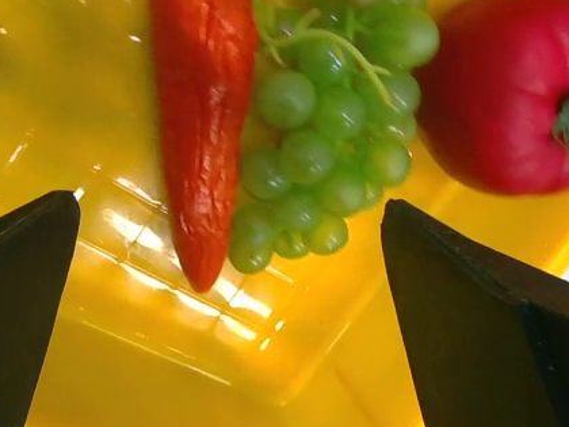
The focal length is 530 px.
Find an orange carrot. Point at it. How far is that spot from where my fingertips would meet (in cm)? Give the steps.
Where the fingertips would meet: pixel (224, 211), depth ≈ 14.9 cm
Orange carrot: pixel (201, 57), depth ≈ 16.7 cm
Ahead = object depth − fingertip depth = 16.7 − 14.9 = 1.8 cm
Right of the fingertips ≈ -0.8 cm
Down from the fingertips ≈ -4.6 cm
Distance = √(ahead² + right² + down²) = √(1.8² + (-0.8)² + (-4.6)²) = 5.0 cm
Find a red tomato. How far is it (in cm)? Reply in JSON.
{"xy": [535, 91], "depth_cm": 16.6}
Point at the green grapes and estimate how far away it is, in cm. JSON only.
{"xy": [332, 84], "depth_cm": 17.2}
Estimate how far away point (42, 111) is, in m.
0.188
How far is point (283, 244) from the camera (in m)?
0.202
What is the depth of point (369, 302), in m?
0.249
